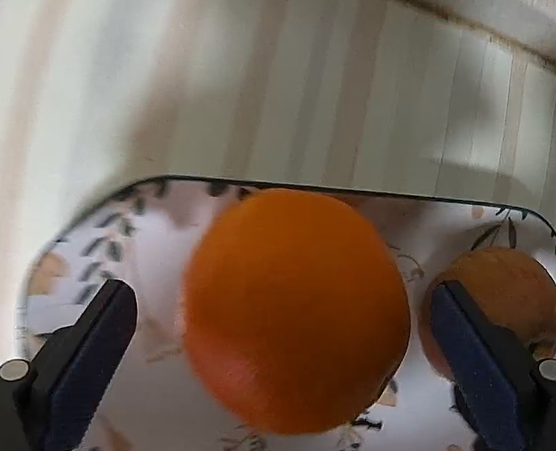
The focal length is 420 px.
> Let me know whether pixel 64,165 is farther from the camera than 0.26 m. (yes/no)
no
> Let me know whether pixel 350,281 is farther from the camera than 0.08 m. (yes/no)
yes
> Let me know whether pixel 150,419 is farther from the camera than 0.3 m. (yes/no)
no
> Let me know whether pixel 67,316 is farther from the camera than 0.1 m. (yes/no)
yes
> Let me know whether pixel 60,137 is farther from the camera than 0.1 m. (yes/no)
yes
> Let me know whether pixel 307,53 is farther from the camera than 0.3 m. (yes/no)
no
